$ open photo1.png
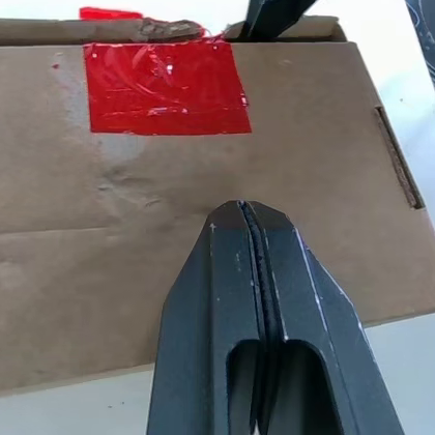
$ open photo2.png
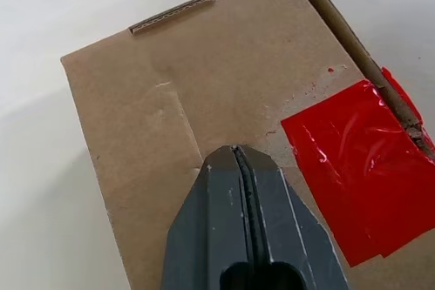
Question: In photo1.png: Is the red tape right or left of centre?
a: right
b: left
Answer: b

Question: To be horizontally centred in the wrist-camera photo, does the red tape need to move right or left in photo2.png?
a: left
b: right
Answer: a

